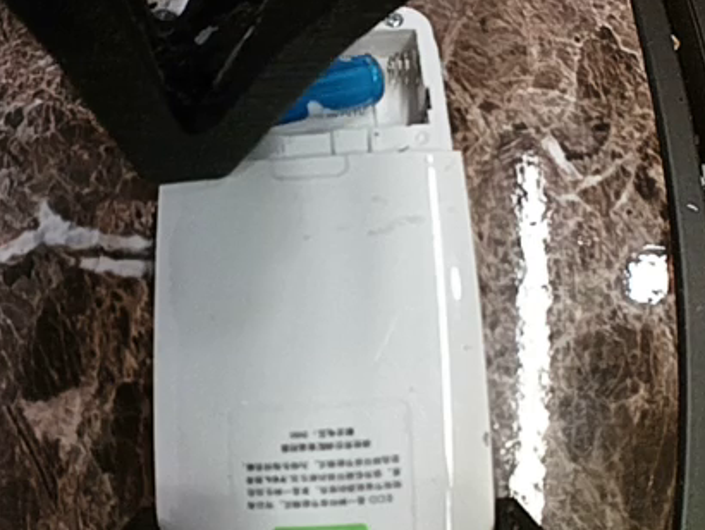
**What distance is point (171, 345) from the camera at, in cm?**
9.4 cm

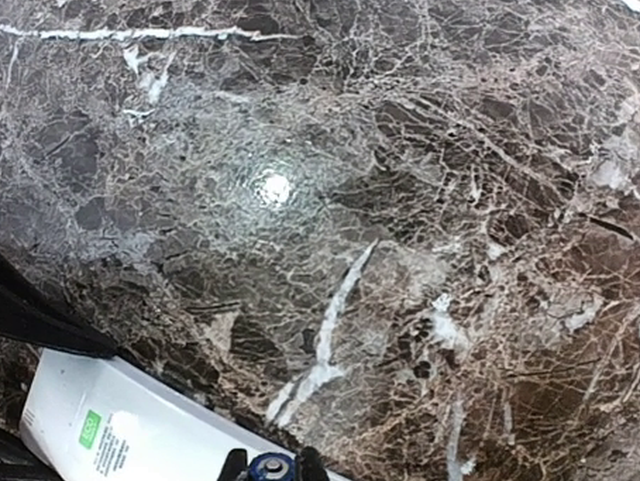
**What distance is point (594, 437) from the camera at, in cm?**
13.3 cm

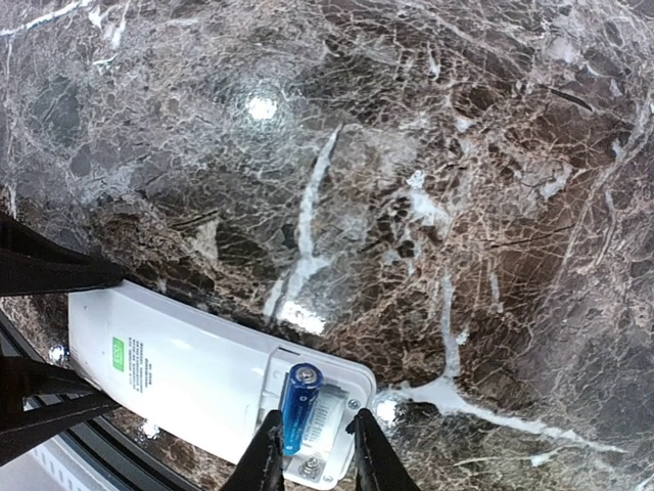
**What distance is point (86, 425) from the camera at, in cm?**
16.2 cm

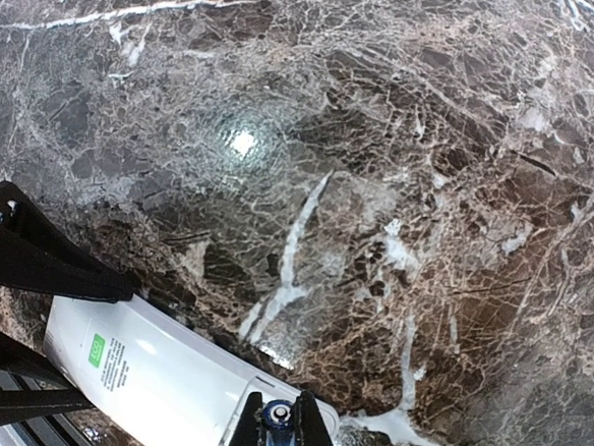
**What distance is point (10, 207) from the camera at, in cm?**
10.8 cm

